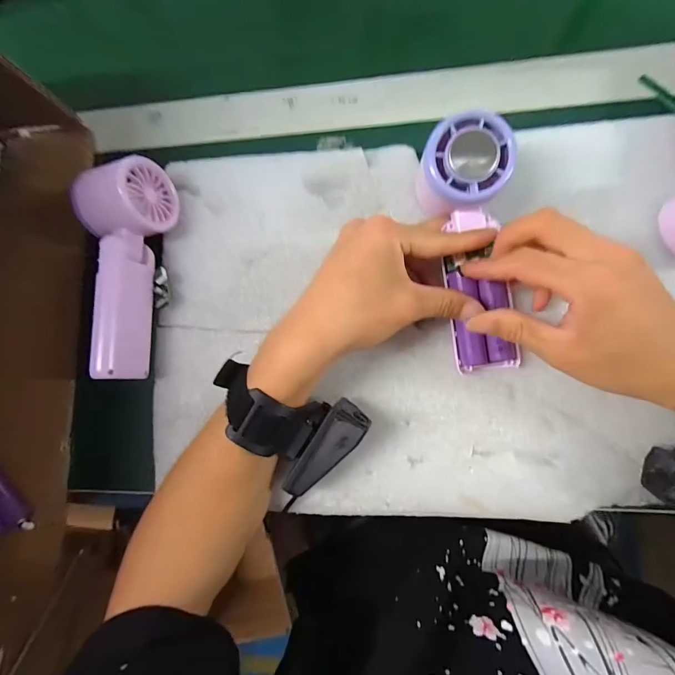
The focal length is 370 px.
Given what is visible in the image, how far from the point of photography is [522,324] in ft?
0.726

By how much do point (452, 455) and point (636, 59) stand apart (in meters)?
0.325

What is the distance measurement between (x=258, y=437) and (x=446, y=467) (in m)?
0.135

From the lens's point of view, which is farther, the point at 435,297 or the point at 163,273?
the point at 163,273

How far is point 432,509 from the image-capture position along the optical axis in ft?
0.875

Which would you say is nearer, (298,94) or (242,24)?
(298,94)

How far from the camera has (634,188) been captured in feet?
0.869

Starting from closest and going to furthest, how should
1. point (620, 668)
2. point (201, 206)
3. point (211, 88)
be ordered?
point (620, 668)
point (201, 206)
point (211, 88)

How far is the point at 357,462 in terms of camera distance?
0.909 feet

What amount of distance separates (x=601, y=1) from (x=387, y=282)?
73.1 centimetres

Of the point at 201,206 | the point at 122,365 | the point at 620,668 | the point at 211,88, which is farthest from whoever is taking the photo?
the point at 211,88

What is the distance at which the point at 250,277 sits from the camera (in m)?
0.299

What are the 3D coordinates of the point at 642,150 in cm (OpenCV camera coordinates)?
(21.7, -13.3, 26.6)

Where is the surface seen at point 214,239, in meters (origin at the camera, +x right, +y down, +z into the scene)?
(-0.100, -0.080, 0.304)

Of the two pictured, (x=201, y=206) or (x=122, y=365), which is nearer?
(x=122, y=365)

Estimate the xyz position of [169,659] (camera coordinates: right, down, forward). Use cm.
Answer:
(-9.3, 17.8, 20.7)

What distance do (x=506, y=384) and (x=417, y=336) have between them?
72mm

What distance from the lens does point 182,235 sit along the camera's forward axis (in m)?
0.309

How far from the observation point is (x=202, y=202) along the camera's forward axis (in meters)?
0.311

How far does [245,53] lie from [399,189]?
14.27 inches

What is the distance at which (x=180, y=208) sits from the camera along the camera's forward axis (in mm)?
310

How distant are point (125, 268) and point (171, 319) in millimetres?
49

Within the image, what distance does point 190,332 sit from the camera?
0.976ft
